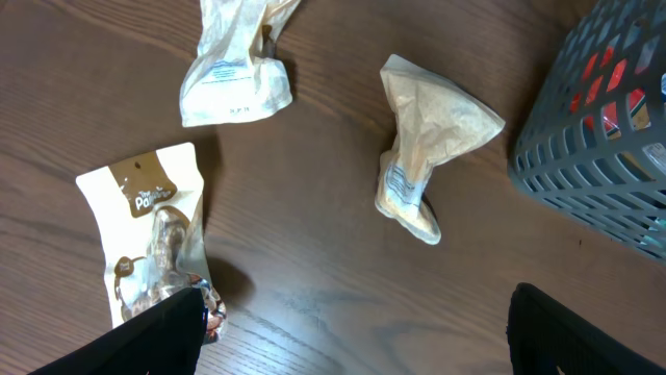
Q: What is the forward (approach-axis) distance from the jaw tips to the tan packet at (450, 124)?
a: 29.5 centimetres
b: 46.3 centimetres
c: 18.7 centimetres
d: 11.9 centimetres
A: a
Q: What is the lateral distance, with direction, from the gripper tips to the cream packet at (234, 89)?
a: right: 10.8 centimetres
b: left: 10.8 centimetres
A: b
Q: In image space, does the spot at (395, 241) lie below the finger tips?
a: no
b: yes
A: a
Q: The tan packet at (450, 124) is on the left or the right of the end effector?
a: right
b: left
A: a
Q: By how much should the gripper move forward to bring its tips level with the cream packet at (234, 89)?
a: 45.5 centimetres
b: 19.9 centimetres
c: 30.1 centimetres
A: c
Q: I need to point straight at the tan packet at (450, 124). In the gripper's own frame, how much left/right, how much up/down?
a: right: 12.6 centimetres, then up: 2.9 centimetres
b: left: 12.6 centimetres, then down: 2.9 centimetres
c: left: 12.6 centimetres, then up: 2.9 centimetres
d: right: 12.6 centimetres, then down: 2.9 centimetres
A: d
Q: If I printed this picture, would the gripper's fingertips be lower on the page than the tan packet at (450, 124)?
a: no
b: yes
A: b
